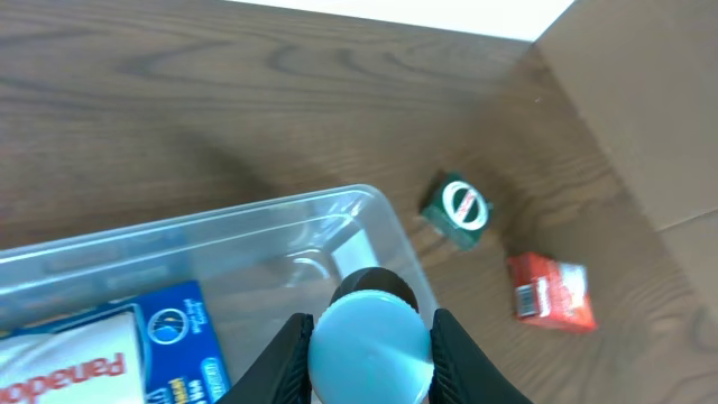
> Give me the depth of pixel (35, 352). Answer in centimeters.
17.1 centimetres
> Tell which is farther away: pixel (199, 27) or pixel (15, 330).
pixel (199, 27)
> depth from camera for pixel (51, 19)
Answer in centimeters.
31.0 centimetres
